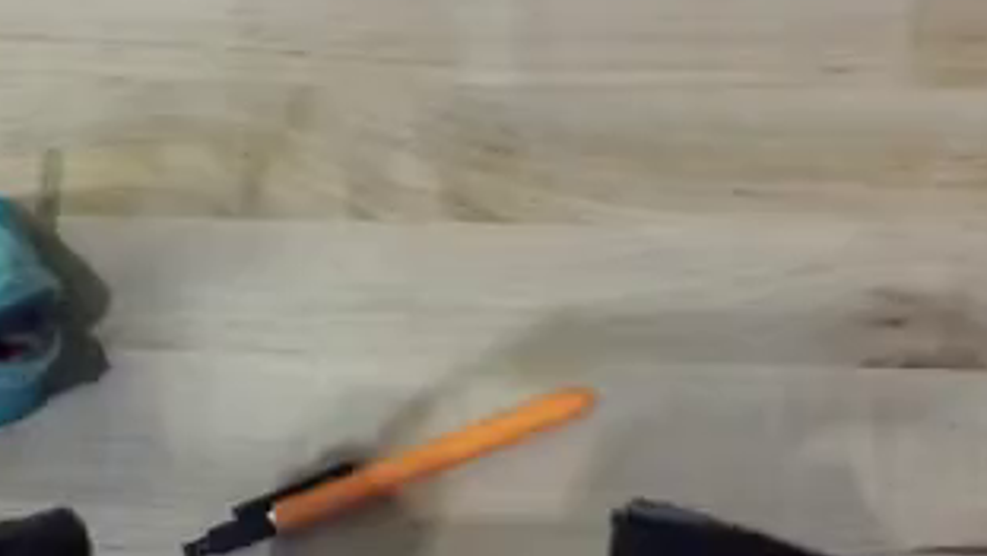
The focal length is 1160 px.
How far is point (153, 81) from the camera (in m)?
0.401
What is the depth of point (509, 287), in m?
0.390
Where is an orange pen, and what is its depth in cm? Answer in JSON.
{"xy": [350, 484], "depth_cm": 38.7}
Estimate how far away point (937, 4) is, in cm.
37.5
